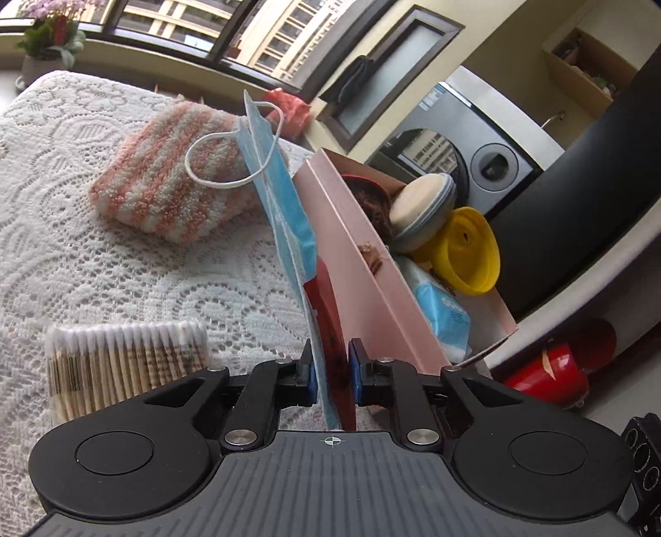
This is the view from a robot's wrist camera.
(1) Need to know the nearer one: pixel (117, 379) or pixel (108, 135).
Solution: Pixel (117, 379).
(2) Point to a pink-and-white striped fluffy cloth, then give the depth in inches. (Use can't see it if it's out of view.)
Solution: (178, 182), 6.2in
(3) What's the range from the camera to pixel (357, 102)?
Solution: About 59.9in.
